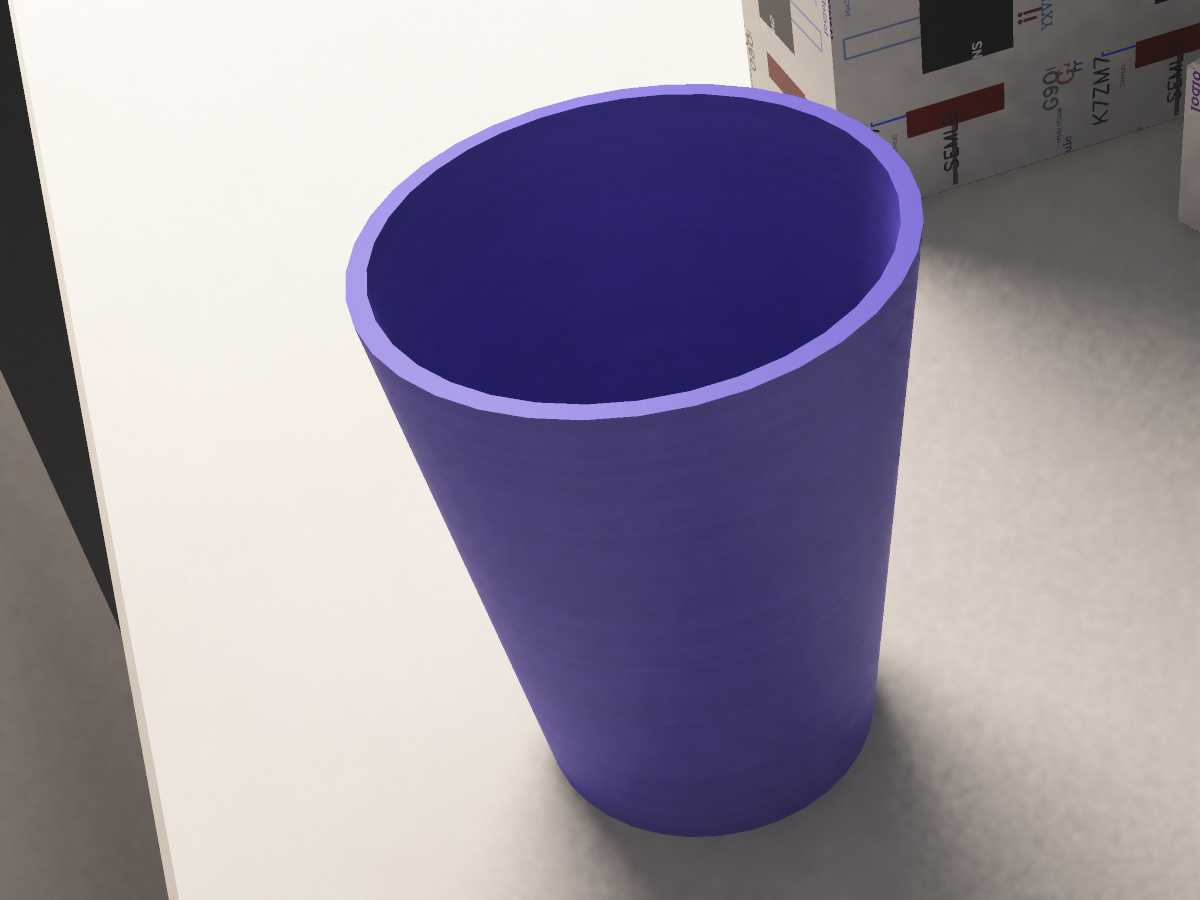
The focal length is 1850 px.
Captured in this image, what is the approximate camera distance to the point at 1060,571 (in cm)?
32.9

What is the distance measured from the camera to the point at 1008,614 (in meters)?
0.32

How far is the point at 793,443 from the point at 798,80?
204 mm

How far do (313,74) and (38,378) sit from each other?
1373mm

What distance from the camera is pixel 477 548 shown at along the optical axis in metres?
0.26

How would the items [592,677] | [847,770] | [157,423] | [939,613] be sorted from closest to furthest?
[592,677] < [847,770] < [939,613] < [157,423]

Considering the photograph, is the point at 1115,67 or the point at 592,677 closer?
the point at 592,677

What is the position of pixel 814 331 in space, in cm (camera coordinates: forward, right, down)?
(29.2, 3.4, -1.9)

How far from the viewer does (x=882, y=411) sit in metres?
0.25

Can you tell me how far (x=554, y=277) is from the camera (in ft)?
0.97

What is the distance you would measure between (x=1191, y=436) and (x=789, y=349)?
98 millimetres

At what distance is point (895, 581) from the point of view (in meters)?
0.33

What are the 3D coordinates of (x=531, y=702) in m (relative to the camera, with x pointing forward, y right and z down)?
(0.296, -0.011, 0.040)

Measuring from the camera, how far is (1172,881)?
27.7cm

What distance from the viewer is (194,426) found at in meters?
0.40

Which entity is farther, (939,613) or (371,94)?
(371,94)

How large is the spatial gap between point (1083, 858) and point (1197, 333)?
133mm
